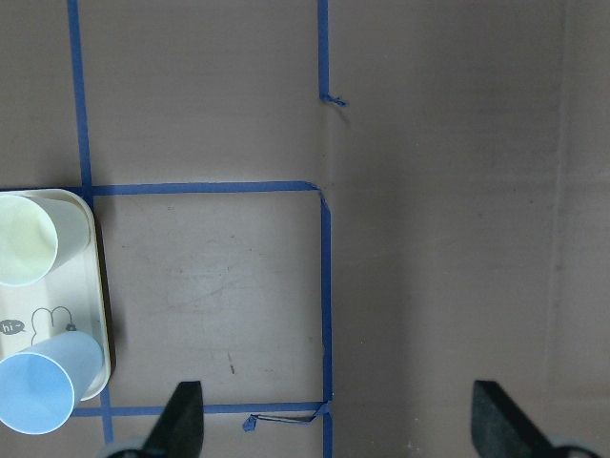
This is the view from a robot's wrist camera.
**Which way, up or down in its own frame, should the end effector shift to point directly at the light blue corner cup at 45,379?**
Move down.

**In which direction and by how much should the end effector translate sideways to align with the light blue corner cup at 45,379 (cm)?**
Roughly 28.1 cm left.

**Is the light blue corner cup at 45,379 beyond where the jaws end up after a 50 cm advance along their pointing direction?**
No.

